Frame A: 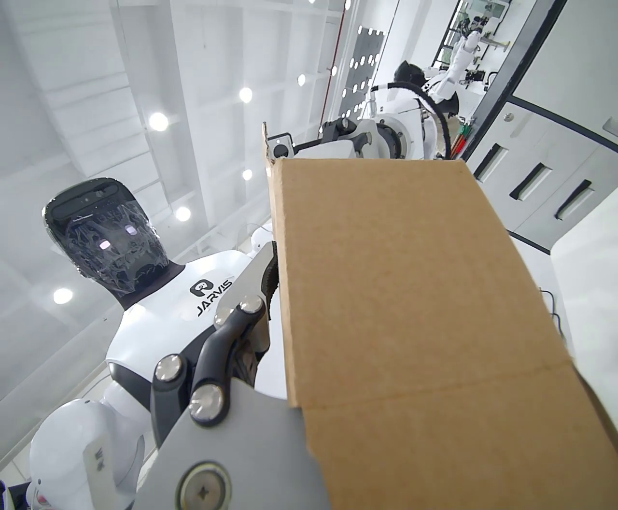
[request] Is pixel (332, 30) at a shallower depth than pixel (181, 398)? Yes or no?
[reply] no
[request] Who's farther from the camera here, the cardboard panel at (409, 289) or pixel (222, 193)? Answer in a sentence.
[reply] When the cardboard panel at (409, 289) and pixel (222, 193) are compared by camera distance, the farther is pixel (222, 193).
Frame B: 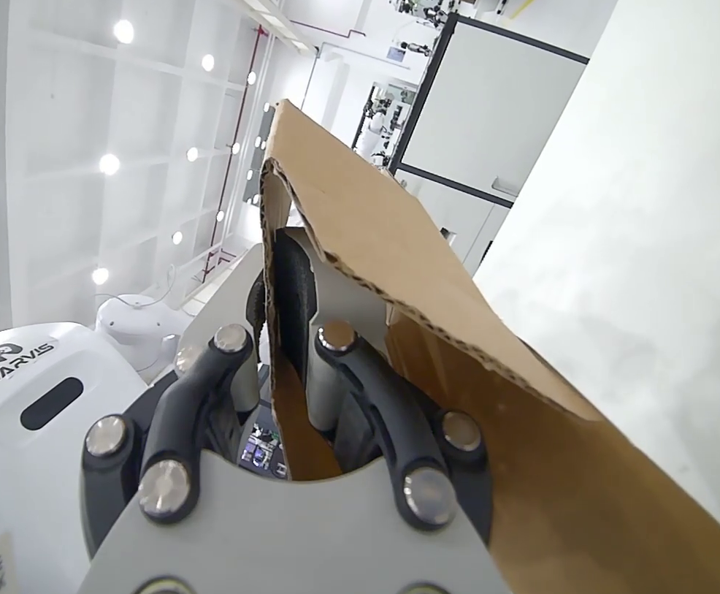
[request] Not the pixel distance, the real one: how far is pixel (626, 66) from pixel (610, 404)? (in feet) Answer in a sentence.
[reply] Pixel (626, 66) and pixel (610, 404) are 1.4 ft apart.
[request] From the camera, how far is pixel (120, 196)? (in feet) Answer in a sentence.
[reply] The camera is separated from pixel (120, 196) by 14.9 ft.
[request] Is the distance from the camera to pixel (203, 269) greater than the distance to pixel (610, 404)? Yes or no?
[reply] yes
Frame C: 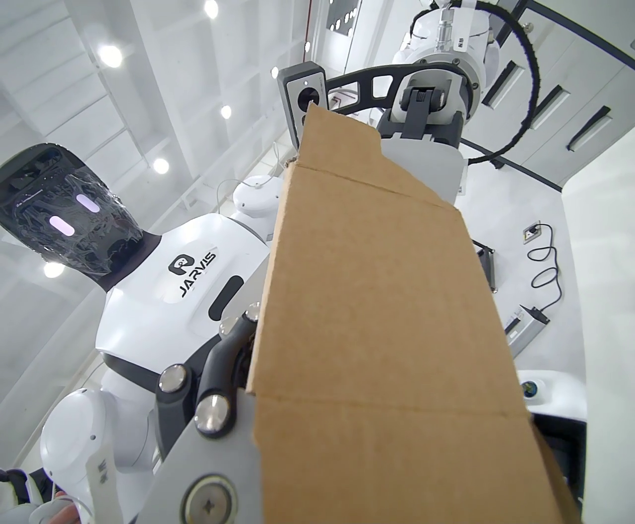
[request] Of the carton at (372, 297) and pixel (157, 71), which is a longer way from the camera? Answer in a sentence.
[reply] Comparing how far the carton at (372, 297) and pixel (157, 71) are from the camera, the farther is pixel (157, 71).
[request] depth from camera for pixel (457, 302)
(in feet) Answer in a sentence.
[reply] Measured from the camera, pixel (457, 302) is 0.2 ft away.
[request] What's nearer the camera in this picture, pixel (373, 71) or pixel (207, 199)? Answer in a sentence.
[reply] Of pixel (373, 71) and pixel (207, 199), the one in front from the camera's view is pixel (373, 71).
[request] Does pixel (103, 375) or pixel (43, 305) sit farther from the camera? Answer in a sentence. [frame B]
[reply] For pixel (103, 375) versus pixel (43, 305), the deeper object is pixel (43, 305).
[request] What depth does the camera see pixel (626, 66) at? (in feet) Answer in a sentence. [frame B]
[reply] The camera is separated from pixel (626, 66) by 1.5 ft.
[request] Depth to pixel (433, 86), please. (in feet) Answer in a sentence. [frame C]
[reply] Along the camera's viewing axis, pixel (433, 86) is 0.5 ft out.
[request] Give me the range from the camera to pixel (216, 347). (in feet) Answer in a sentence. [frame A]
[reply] The range from the camera to pixel (216, 347) is 0.2 ft.
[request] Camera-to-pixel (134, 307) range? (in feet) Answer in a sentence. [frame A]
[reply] Looking through the camera, pixel (134, 307) is about 1.3 ft away.
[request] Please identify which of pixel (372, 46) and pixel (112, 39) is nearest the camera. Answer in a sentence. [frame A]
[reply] Of pixel (112, 39) and pixel (372, 46), the one nearer the lens is pixel (112, 39).
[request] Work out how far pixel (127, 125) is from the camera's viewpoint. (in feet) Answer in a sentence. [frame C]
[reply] Looking through the camera, pixel (127, 125) is about 12.1 ft away.
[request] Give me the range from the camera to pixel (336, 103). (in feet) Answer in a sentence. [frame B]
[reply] The camera sees pixel (336, 103) at a depth of 20.3 ft.
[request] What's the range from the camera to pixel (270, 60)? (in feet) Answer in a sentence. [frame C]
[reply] The distance between the lens and pixel (270, 60) is 16.6 ft.
